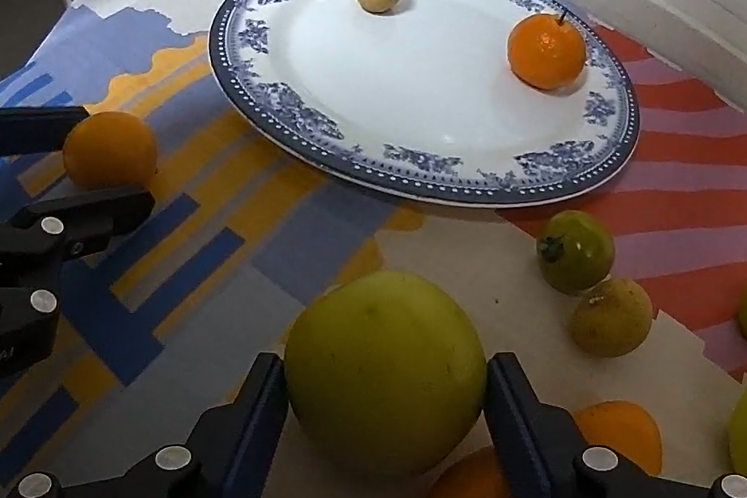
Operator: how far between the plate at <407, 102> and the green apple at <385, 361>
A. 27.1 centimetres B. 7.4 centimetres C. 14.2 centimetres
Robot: C. 14.2 centimetres
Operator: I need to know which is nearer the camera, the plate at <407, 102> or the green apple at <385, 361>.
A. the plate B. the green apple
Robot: B. the green apple
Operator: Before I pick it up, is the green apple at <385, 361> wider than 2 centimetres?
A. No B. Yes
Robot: B. Yes
